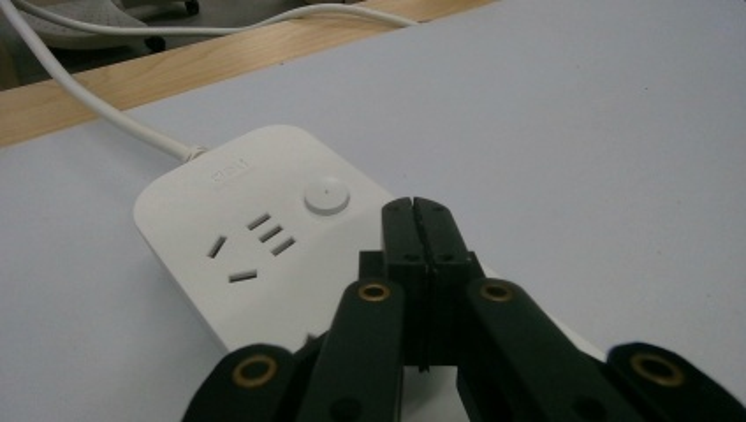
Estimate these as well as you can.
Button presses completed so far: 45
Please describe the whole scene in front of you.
My black gripper, its jaws together, reaches in from the bottom of the view over a white power strip on a pale surface. The strip has socket slots and a round button, and a white cord runs from its far end towards the upper left. Beyond the surface is a light wooden edge, with part of what looks like a wheeled chair in the dim background.

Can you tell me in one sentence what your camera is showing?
A white power strip with a cord lies on a pale tabletop, with my dark gripper in front of it.

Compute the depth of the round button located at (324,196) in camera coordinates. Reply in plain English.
Measured from the camera, the round button located at (324,196) is 0.122 metres away.

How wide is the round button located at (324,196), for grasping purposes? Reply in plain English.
Side to side, the width of the round button located at (324,196) is about 0.014 metres.

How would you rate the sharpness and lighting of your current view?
Slightly soft and a bit dim, but clear enough.

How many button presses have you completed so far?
I have completed 45 button presses so far.

